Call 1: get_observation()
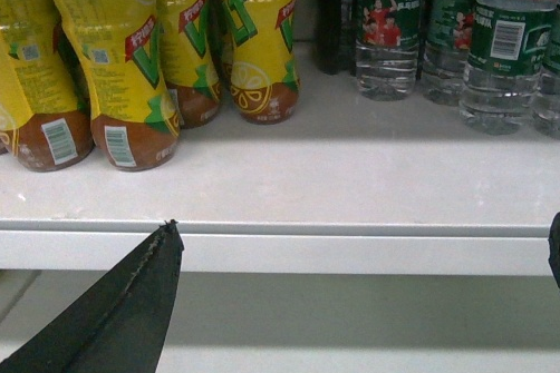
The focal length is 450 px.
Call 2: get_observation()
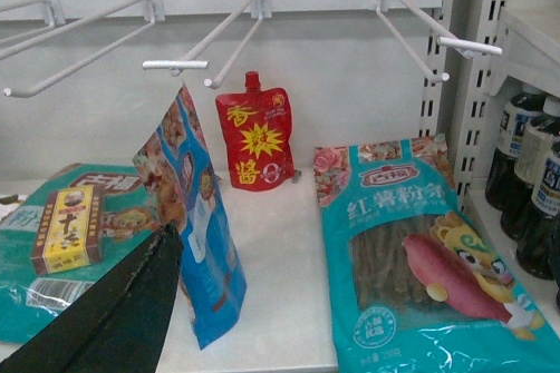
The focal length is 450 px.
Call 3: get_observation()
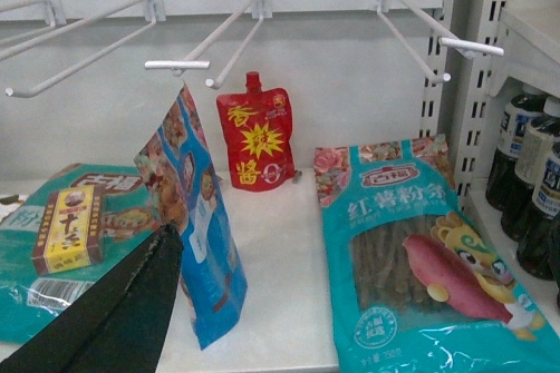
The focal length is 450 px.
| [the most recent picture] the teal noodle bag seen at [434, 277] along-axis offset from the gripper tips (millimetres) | 236 |
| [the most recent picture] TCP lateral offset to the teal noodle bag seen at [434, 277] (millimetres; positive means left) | -106 |
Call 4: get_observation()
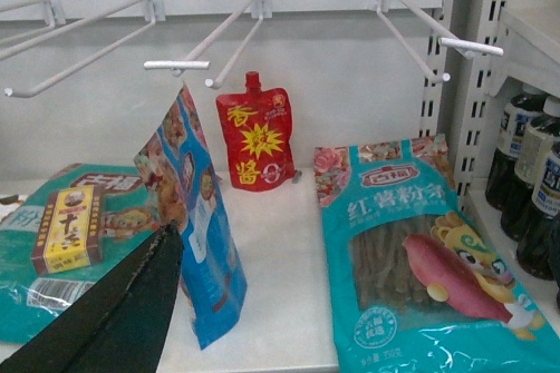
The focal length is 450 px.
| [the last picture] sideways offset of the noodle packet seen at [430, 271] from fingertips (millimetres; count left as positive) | -103 |
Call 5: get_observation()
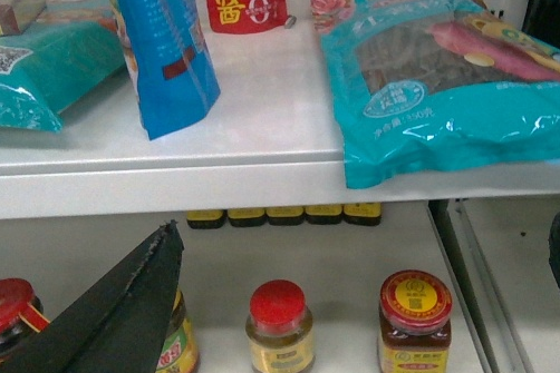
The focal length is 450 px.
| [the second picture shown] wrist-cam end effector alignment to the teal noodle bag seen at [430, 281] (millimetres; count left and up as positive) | (-100, -273) |
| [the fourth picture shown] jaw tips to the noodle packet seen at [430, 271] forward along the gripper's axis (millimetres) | 244 |
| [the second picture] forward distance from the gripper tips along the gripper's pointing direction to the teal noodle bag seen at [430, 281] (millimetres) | 230 |
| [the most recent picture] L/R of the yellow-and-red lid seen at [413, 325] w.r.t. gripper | right |
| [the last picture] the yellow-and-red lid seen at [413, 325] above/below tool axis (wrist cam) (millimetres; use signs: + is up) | -290 |
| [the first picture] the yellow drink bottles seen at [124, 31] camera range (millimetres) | 304 |
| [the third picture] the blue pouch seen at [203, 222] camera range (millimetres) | 412 |
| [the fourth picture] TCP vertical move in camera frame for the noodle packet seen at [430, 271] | down |
